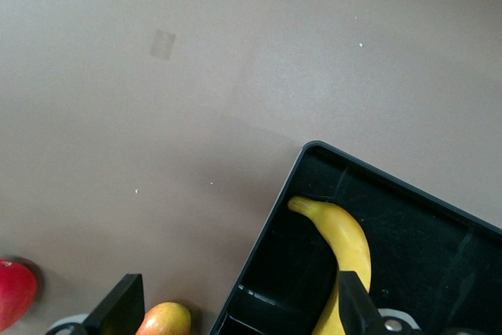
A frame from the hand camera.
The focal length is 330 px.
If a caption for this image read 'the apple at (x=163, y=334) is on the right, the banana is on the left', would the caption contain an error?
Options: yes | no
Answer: yes
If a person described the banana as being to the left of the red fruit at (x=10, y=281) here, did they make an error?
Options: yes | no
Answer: yes
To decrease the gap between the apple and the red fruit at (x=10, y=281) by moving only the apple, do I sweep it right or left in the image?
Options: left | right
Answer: left
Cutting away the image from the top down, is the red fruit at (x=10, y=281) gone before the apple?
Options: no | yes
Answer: yes
